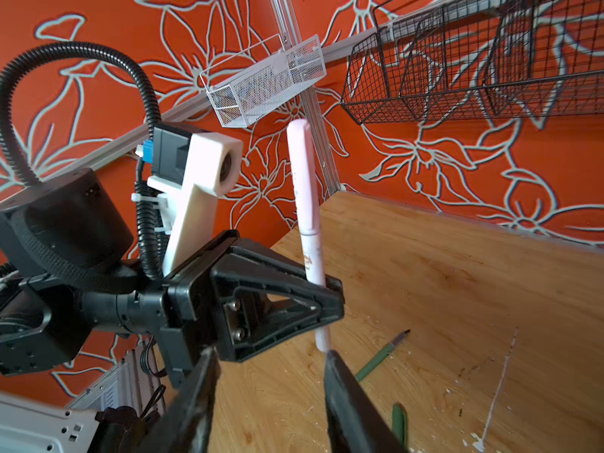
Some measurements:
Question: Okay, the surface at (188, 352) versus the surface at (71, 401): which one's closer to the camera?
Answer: The surface at (188, 352).

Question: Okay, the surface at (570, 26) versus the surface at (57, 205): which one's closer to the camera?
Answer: The surface at (57, 205).

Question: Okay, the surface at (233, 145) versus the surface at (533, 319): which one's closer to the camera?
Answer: The surface at (233, 145).

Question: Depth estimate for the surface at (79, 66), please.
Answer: 17.0 inches.

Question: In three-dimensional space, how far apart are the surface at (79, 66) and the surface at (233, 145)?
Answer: 21.4 inches.

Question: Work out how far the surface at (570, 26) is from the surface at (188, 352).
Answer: 22.6 inches.

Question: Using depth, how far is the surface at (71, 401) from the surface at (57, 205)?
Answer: 28.5 inches.

